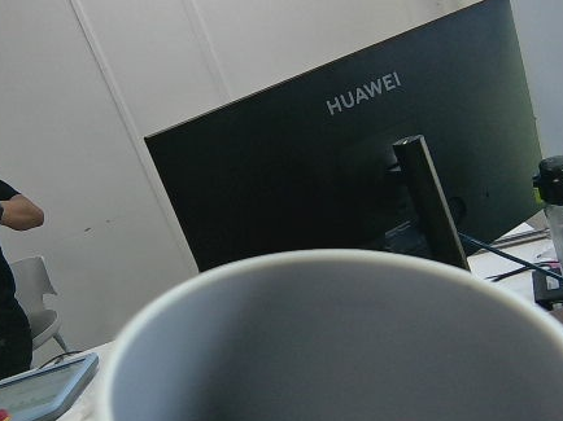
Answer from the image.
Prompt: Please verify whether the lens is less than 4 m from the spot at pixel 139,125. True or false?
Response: true

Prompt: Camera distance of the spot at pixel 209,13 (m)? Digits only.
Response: 2.47

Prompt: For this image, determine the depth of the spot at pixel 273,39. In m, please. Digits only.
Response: 2.50

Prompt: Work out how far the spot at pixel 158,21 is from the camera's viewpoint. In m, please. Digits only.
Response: 2.47

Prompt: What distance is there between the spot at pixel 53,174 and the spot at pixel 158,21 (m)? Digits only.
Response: 0.79

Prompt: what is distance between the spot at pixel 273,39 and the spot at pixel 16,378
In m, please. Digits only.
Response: 1.67

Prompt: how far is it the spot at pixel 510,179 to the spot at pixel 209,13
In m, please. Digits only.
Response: 1.88

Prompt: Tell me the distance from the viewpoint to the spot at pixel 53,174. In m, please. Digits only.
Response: 2.59

